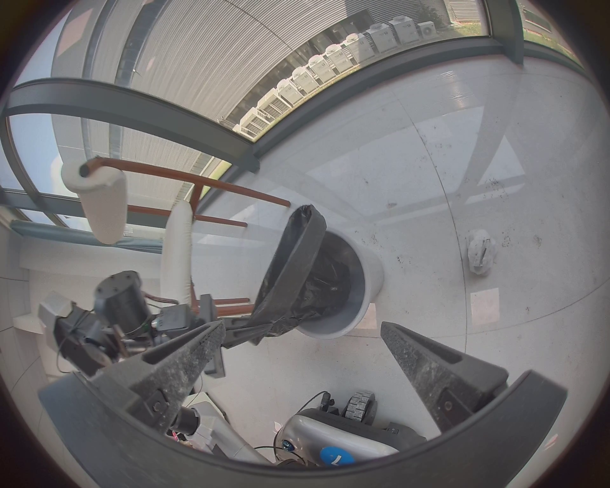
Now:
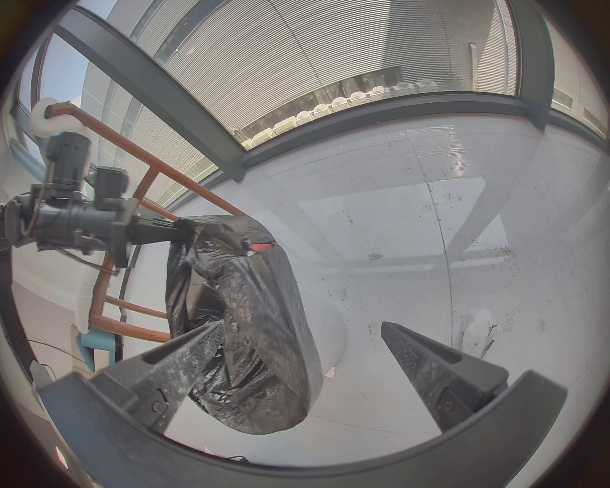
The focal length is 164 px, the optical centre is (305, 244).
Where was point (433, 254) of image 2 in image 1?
[435, 194]
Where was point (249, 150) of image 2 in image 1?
[255, 141]
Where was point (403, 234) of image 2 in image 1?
[409, 184]
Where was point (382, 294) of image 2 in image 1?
[402, 232]
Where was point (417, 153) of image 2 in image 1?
[408, 112]
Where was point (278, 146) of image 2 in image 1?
[283, 131]
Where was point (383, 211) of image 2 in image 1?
[390, 169]
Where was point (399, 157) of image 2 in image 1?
[393, 118]
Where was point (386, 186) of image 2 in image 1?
[388, 147]
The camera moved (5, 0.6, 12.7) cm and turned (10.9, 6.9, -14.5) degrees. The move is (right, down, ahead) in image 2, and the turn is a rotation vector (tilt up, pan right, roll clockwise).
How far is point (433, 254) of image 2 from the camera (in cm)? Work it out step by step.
In image 1: (435, 194)
Lens distortion: too large to triangulate
Depth by eye ≈ 30.8 cm
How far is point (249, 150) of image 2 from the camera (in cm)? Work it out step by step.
In image 1: (255, 141)
Lens distortion: too large to triangulate
Depth by eye ≈ 81.2 cm
